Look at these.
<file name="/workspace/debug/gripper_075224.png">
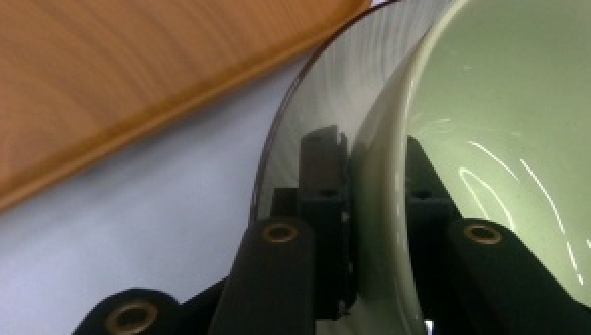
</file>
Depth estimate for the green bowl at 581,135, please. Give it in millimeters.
128

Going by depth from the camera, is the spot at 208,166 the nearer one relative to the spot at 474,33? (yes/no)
no

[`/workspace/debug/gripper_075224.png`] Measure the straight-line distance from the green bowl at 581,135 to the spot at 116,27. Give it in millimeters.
142

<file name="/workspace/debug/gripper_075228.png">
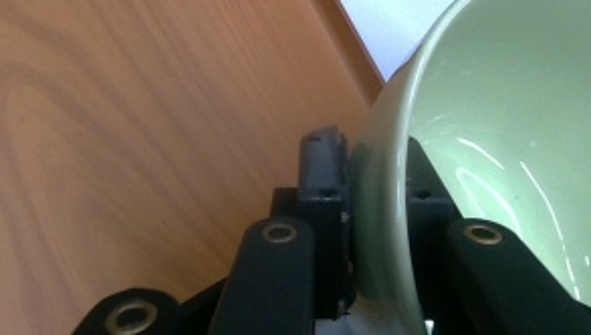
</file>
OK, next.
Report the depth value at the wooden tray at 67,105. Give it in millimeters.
157

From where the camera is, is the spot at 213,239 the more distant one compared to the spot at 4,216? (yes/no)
yes

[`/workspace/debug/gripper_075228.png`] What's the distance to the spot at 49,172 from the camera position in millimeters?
149

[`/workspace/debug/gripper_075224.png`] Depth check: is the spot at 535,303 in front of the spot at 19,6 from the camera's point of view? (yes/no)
yes

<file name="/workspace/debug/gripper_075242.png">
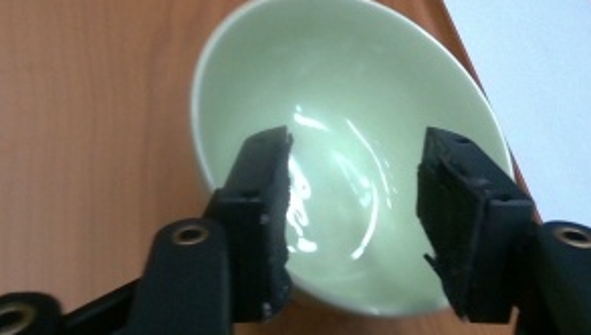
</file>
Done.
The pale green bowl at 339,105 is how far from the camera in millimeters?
195

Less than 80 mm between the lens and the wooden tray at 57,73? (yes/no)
no

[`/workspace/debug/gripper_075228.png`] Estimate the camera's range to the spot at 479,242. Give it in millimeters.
67

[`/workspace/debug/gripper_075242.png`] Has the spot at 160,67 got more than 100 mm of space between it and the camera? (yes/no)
yes

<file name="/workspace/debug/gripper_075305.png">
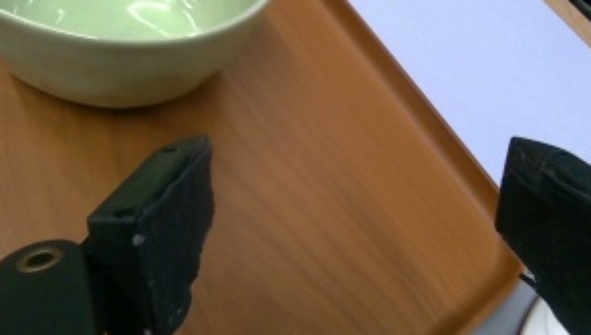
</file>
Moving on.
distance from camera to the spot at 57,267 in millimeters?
64

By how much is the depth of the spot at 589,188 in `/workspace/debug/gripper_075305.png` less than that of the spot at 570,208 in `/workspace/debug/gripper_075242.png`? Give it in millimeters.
199

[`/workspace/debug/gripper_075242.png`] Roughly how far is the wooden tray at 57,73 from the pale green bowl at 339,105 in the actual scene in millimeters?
121

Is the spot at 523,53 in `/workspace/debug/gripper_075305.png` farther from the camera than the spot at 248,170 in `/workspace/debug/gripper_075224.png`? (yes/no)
yes

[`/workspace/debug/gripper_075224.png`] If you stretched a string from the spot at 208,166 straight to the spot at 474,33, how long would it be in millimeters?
82

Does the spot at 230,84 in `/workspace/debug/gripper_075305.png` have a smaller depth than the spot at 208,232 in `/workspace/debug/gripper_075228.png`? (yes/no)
no

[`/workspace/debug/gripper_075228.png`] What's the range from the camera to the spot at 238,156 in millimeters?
179

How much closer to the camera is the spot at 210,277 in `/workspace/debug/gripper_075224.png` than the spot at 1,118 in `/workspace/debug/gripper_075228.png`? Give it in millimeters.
22

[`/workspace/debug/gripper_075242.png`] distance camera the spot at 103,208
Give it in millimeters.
170

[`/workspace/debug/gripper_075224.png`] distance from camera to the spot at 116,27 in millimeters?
128

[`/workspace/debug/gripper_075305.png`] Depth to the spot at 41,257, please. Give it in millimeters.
68

